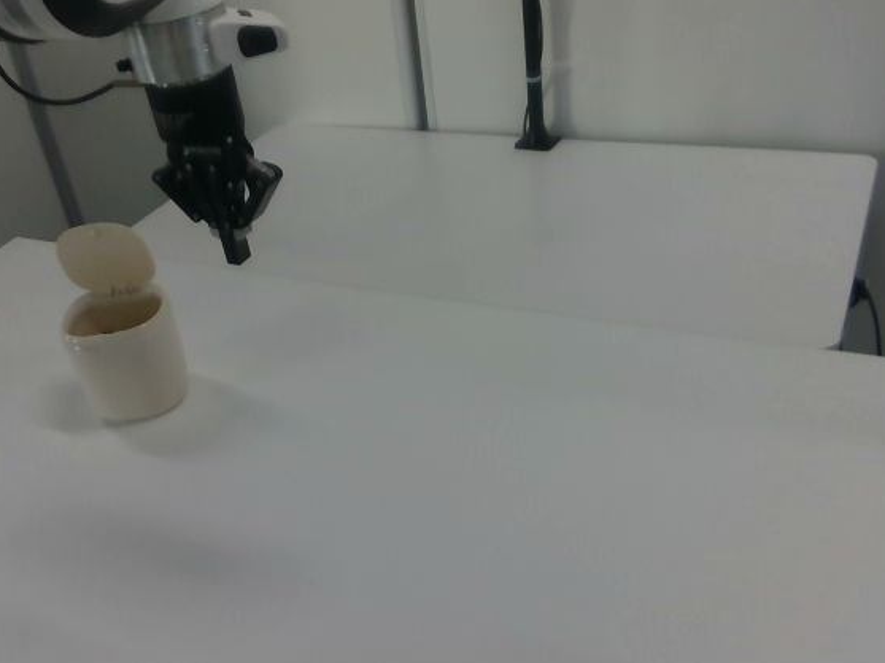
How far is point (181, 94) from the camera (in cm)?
78.0
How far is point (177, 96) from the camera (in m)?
0.780
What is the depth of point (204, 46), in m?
0.763
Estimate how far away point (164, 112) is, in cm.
79.4
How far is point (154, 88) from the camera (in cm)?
81.0
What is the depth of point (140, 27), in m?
0.748
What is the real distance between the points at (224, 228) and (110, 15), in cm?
23.5
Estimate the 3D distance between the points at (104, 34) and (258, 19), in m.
0.137
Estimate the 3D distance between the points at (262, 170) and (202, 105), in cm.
7.4
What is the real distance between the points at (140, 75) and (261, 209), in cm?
15.5
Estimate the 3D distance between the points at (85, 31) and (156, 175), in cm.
20.5
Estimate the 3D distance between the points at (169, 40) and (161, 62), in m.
0.019
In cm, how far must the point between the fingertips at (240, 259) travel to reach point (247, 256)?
1.4
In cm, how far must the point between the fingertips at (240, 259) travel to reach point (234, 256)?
1.5
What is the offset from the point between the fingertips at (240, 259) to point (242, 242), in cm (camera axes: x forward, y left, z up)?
-2.3, -0.5, 1.4
